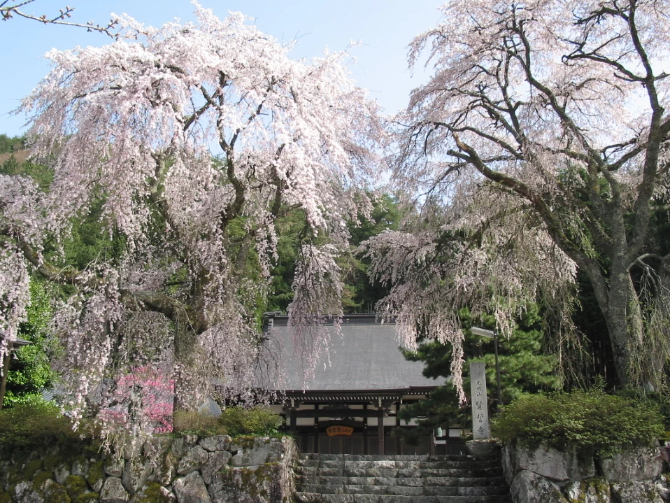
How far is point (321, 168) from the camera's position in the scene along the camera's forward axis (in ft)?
26.5

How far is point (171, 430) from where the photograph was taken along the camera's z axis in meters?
8.40

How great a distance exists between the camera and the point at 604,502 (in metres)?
7.49

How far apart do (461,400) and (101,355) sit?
20.1ft

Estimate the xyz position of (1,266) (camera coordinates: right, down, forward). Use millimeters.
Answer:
(-3788, 175, 6996)

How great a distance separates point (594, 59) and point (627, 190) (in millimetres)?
2235

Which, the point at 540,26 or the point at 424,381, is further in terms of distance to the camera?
the point at 424,381

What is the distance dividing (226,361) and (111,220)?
2.92m

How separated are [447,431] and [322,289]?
8162mm

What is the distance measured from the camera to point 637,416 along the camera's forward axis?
7664 mm

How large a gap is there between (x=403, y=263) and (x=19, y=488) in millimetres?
6684

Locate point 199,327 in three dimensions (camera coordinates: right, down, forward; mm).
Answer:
(-1782, 995, 8130)

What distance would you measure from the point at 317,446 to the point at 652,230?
30.4ft

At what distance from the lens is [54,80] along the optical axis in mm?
7153

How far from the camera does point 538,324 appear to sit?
12.7 m

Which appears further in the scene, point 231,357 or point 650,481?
point 231,357

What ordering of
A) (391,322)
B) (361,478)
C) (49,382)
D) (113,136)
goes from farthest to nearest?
(391,322) → (49,382) → (361,478) → (113,136)

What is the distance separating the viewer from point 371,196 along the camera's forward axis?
10161mm

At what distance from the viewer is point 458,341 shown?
1044 cm

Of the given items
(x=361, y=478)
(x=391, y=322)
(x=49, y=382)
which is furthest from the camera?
(x=391, y=322)

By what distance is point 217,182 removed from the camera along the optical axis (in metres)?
8.51

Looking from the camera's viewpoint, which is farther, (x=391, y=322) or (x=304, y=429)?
(x=391, y=322)

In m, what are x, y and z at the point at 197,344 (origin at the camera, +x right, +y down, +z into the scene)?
(-1.79, 1.21, 8.02)
